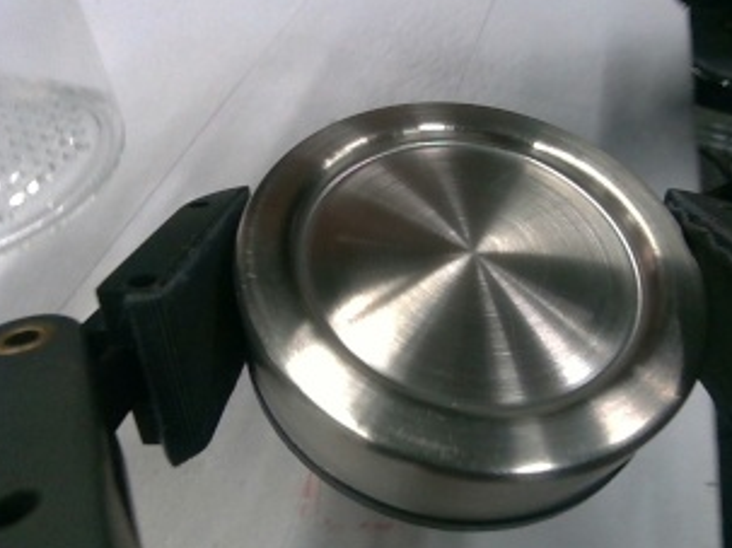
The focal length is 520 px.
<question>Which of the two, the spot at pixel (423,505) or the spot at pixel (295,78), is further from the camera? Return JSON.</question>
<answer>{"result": "spot at pixel (295,78)"}</answer>
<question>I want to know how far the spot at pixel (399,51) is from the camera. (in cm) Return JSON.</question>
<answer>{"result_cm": 24.8}</answer>
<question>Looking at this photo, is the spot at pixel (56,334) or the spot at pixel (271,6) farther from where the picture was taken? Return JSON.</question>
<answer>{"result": "spot at pixel (271,6)"}</answer>
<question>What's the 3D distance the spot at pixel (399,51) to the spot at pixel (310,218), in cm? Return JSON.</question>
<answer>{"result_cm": 19.3}</answer>
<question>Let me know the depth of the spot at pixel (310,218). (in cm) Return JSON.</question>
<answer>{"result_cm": 8.3}</answer>
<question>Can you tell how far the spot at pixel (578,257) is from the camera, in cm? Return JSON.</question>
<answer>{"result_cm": 7.9}</answer>
